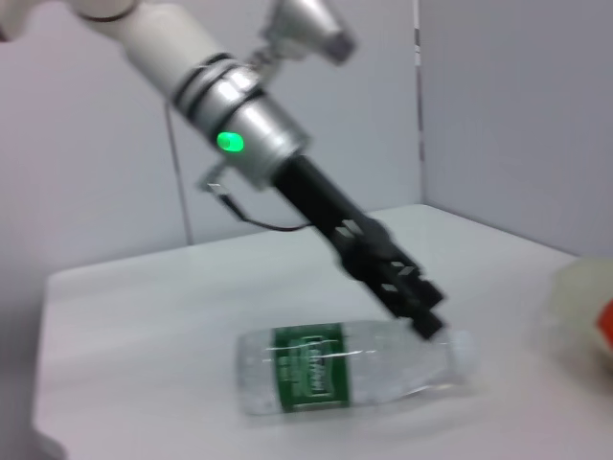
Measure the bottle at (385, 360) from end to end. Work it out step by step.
Actual size ~ 17.5 cm
Opposite edges: (237, 374), (473, 352)
Size in pixels = sqrt((473 - 237)**2 + (374 - 352)**2) = 237 px
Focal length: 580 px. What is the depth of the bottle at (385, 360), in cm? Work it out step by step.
Distance from the camera = focal length * actual size / size in pixels = 580 * 17.5 / 237 = 42.8 cm
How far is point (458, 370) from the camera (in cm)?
43.7
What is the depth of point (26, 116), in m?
0.750
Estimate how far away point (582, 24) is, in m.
0.619
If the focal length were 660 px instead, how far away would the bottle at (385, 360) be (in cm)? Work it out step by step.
Distance from the camera = focal length * actual size / size in pixels = 660 * 17.5 / 237 = 48.7 cm
